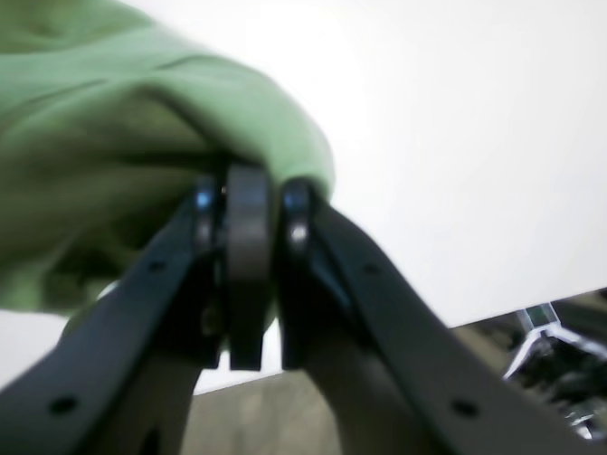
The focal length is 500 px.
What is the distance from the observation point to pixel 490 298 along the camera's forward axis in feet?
1.442

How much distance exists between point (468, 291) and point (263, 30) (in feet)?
0.876

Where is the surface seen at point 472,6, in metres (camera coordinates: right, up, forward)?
(0.136, 0.179, 0.415)

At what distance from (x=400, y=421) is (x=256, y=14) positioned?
33.7 centimetres

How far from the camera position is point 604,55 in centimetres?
47.1

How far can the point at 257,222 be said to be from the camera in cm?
9.4

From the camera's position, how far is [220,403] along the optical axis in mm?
1054

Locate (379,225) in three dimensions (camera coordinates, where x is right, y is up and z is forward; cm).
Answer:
(5.8, 0.1, 39.5)

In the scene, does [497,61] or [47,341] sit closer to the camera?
[47,341]

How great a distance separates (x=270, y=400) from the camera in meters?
1.096

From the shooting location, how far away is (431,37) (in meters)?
0.402

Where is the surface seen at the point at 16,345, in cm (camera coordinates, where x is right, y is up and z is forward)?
(-18.4, -7.6, 30.3)

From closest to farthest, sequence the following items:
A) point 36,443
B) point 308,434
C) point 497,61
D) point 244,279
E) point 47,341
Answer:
point 36,443 < point 244,279 < point 47,341 < point 497,61 < point 308,434

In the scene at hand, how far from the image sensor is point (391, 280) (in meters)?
0.080

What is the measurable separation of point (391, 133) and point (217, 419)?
2.806ft

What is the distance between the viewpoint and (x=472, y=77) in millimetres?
418

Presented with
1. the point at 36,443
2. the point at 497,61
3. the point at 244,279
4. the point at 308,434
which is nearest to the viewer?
the point at 36,443

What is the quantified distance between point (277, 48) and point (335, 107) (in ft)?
0.198

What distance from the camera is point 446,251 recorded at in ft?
1.377

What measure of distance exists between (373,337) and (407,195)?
0.344 meters

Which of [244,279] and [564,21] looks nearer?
[244,279]

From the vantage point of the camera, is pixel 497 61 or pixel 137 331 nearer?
pixel 137 331

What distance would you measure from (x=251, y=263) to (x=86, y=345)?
0.035 m
